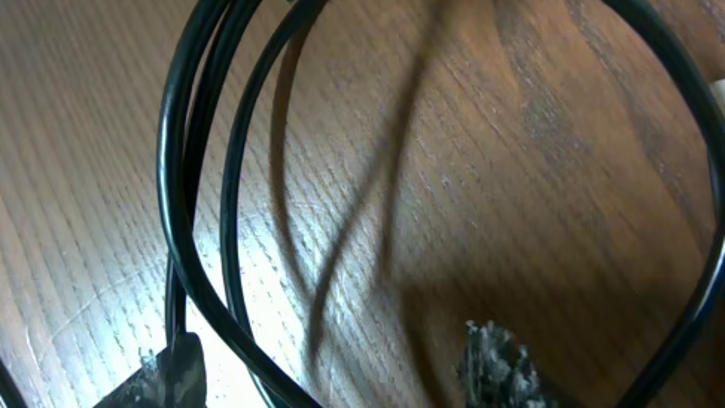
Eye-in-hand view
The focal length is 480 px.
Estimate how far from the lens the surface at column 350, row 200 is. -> 138mm.
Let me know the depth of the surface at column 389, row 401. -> 134mm.
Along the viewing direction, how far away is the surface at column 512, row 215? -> 129mm.
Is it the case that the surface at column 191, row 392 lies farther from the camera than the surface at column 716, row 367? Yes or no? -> No.
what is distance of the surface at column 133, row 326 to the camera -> 152mm.
